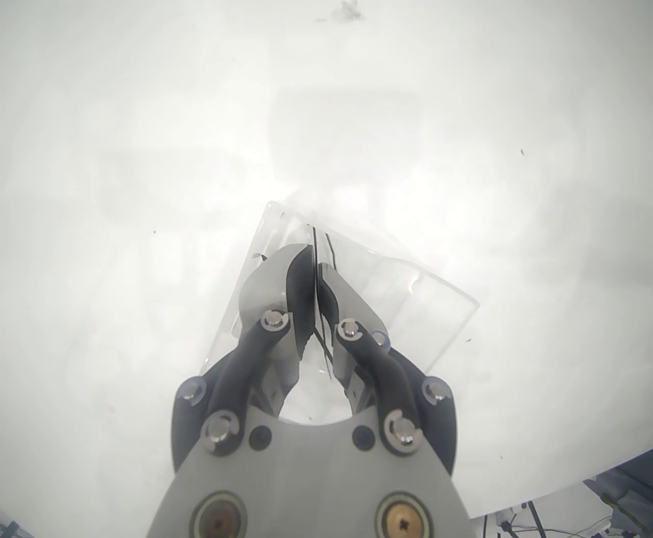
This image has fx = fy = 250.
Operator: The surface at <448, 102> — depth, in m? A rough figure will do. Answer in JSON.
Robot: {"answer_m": 0.11}
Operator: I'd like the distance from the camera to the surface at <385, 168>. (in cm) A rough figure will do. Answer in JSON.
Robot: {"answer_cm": 12}
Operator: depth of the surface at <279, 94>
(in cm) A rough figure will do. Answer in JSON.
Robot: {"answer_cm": 11}
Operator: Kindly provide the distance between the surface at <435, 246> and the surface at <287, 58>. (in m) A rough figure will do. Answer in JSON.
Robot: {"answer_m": 0.12}
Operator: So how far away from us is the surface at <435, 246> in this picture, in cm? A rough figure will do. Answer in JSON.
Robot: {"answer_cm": 13}
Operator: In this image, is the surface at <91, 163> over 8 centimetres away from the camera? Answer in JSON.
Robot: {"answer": true}
